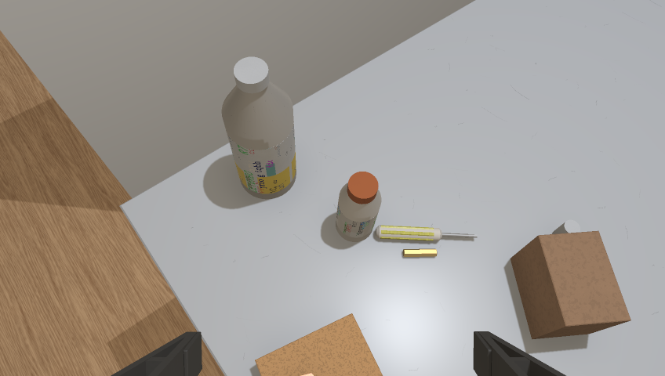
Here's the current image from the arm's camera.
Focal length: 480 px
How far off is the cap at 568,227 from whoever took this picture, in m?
The range from the camera to the cap at 568,227 is 0.532 metres.
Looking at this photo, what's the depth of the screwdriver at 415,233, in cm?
From the viewpoint of this photo, the screwdriver at 415,233 is 53.7 centimetres away.
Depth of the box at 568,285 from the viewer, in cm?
Relative to the camera, the box at 568,285 sits at a depth of 45.5 centimetres.
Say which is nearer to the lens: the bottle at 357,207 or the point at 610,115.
Of the bottle at 357,207 and the point at 610,115, the lower depth value goes to the bottle at 357,207.
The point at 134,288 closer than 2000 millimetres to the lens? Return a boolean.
True
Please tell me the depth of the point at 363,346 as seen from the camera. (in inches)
Along the camera's viewing axis, the point at 363,346 is 18.4 inches out.
